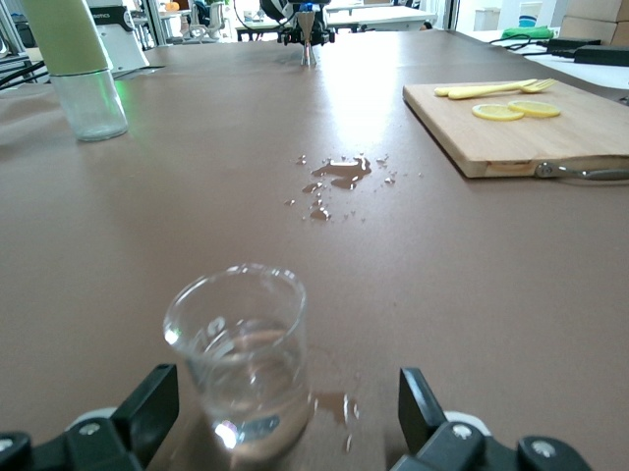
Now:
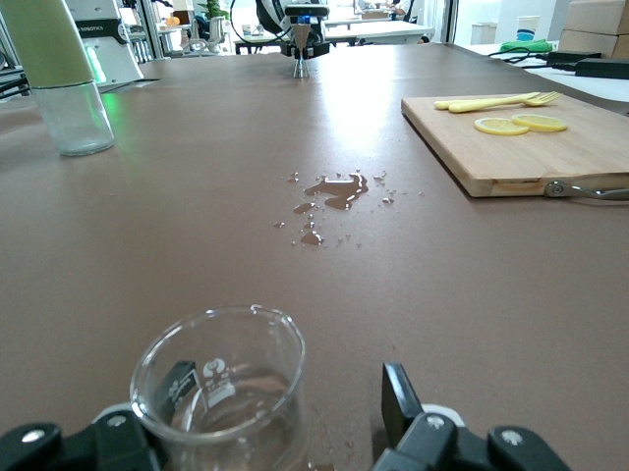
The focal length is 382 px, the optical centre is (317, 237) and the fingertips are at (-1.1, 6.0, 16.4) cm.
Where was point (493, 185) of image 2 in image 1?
[487, 167]
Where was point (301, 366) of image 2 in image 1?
[300, 313]
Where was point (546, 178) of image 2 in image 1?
[536, 159]
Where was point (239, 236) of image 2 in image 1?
[253, 213]
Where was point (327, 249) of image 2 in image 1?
[335, 224]
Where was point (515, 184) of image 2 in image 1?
[507, 166]
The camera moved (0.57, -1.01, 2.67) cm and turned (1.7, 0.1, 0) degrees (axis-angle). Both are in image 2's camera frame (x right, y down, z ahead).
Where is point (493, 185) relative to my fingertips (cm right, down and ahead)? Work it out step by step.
Same point in image 1: (487, 167)
Lens distortion: small
Corrected for the turn = (487, 167) rotated by (-1.7, -0.1, 0) degrees = (485, 179)
Parallax in x = 485 - 493 = -8 px, too small to triangulate
Depth ~ 31.0 cm
Right of the camera ~ 14.5 cm
Down from the camera ~ -4.2 cm
Offset = (right, down, depth) - fingertips = (14.5, -4.2, 31.0) - (-1.1, 6.0, 16.4) = (15.6, -10.2, 14.6) cm
Would closing now pinch that exact spot? no
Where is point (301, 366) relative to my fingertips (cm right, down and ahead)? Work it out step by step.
Same point in image 1: (300, 313)
Lens distortion: small
Corrected for the turn = (300, 313) rotated by (-1.7, -0.1, 0) degrees = (299, 325)
Parallax in y = 325 - 366 = -41 px
Pixels from centre = 325 - 237 = 88 px
Depth = (focal length * move down - pixels from centre * move ahead) / parallax = (382 * (-1.01) - 88 * 2.67) / (-41) = (-385.82 - 234.96) / (-41) = -620.78 / (-41) = 15.1 cm
Right of the camera = (x - centre x) * depth / focal length = (301 - 317) * 15.1 / 382 = -0.6 cm
Down from the camera = (y - centre y) * depth / focal length = (366 - 237) * 15.1 / 382 = 5.1 cm
Offset = (right, down, depth) - fingertips = (-0.6, 5.1, 15.1) - (-1.1, 6.0, 16.4) = (0.5, -0.9, -1.3) cm
Would closing now pinch that exact spot? yes
